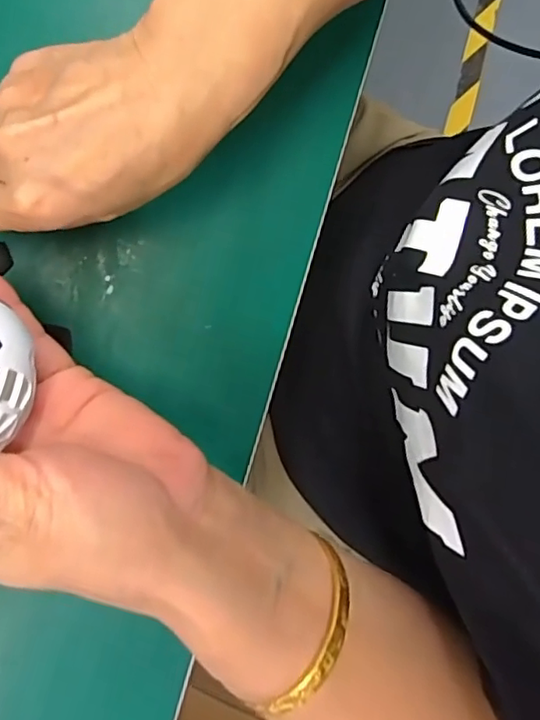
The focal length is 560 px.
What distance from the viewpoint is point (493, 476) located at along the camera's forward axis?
0.209m

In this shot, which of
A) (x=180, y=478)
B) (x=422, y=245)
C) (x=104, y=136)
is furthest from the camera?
(x=422, y=245)

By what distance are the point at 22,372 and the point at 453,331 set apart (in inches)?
5.85

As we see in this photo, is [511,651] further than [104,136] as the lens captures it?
Yes

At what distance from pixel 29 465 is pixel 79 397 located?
50 millimetres

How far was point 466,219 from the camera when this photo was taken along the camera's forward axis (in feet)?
0.745

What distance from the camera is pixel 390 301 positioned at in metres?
0.257

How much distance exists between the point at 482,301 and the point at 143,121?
0.134 meters

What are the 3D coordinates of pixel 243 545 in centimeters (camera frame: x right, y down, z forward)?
(-1.2, 5.9, 21.7)

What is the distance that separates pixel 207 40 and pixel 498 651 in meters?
0.223

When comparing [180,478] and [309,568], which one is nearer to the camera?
[180,478]

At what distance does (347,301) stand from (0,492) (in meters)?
0.260

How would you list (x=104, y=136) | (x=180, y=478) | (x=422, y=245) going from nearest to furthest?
(x=104, y=136), (x=180, y=478), (x=422, y=245)

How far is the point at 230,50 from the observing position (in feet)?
0.606

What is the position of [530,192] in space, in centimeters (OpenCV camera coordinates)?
(9.3, -6.3, 21.5)

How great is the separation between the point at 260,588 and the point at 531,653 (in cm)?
7.9

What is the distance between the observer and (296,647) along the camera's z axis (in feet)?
0.750

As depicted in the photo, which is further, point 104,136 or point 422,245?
point 422,245

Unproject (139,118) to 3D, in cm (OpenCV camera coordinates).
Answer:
(-4.7, -8.8, 18.6)

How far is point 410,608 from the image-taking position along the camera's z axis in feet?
0.902

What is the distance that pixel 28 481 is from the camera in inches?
6.97

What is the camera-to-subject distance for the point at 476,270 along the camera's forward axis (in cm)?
22.1

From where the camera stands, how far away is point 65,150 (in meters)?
0.185
